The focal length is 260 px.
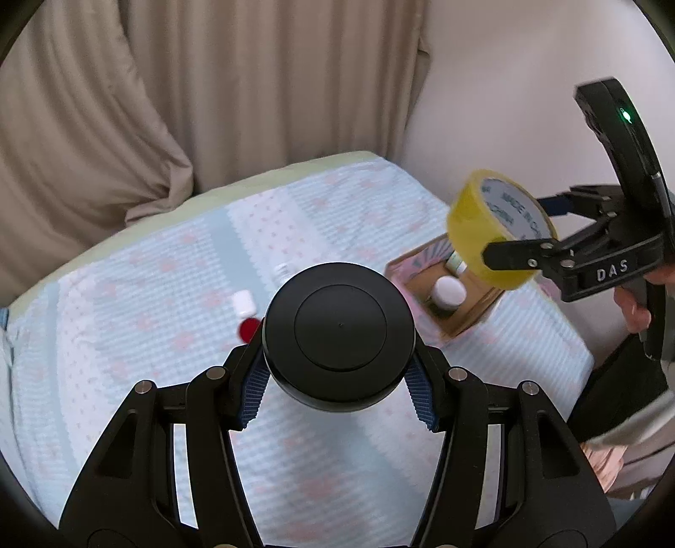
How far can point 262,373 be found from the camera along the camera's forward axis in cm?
8.8

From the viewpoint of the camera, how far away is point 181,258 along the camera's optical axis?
535 millimetres

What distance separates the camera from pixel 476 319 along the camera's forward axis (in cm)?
39.7

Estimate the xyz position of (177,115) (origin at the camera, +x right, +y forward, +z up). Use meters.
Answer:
(-0.445, 0.541, 0.400)

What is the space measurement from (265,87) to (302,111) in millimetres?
185

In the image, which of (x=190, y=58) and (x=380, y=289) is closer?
(x=380, y=289)

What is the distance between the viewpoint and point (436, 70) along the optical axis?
696 millimetres

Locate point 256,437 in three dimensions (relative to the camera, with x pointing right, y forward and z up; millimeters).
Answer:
(-129, 328, -286)

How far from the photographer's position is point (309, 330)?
0.263 ft

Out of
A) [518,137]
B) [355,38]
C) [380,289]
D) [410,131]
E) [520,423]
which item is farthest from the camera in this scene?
[410,131]

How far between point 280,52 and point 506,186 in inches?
28.47

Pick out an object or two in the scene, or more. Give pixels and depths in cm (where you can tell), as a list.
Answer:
- open cardboard box [464, 312]
- black lid [340, 325]: 8.2 cm
- white case [243, 302]: 47.3 cm
- white-capped jar [448, 291]: 46.9 cm
- tape [485, 236]: 14.8 cm

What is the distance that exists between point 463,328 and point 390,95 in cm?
87.0

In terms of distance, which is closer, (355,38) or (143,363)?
(143,363)

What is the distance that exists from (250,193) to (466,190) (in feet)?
2.104

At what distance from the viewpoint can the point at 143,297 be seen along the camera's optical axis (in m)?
0.456

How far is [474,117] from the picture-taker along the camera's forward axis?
0.684m

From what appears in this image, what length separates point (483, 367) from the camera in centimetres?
42.1
